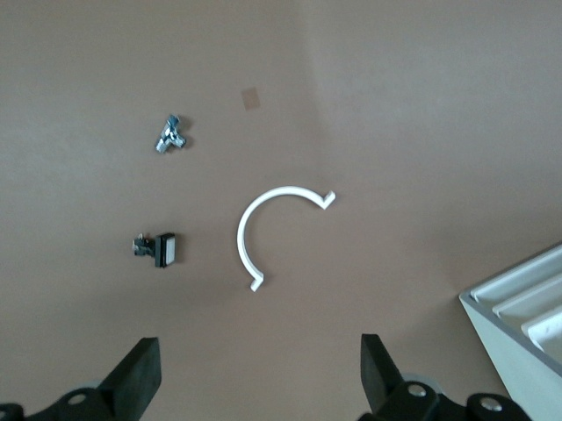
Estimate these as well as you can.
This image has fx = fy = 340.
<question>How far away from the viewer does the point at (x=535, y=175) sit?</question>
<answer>20.9 inches</answer>
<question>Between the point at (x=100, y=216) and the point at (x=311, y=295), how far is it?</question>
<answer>14.3 inches</answer>
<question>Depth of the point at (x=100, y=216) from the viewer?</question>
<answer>21.2 inches</answer>
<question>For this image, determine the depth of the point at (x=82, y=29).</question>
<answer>19.5 inches</answer>
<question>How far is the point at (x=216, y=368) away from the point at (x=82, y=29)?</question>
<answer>22.6 inches</answer>
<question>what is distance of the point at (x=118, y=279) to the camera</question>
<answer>21.9 inches</answer>
